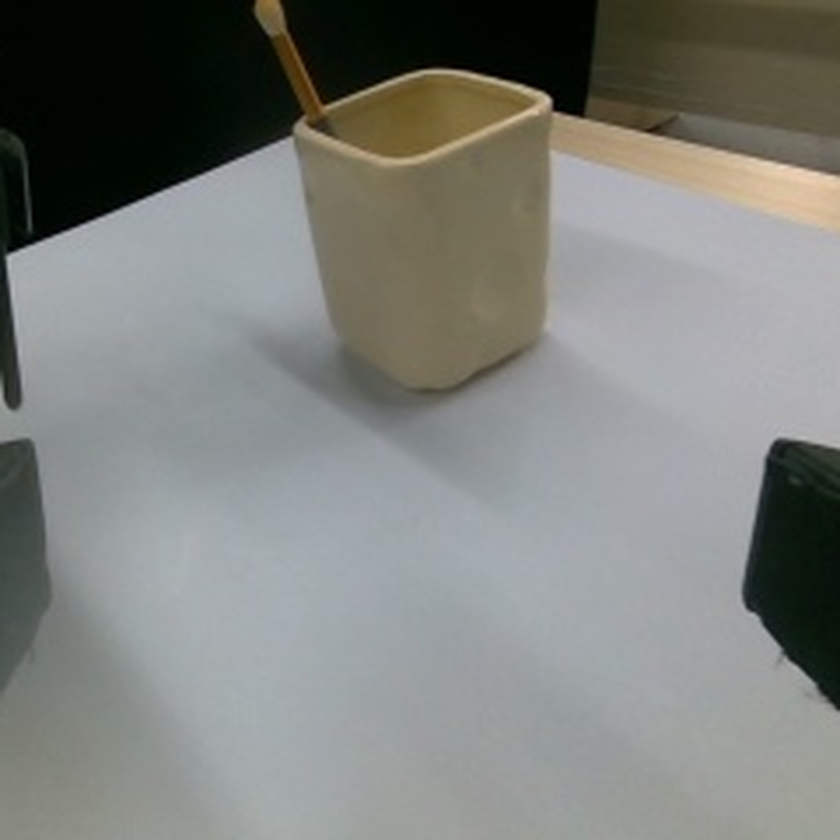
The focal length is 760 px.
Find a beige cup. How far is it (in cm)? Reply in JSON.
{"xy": [425, 169], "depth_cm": 26.3}
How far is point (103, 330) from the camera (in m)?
0.43
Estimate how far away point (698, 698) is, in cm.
21.3
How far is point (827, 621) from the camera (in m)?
0.08
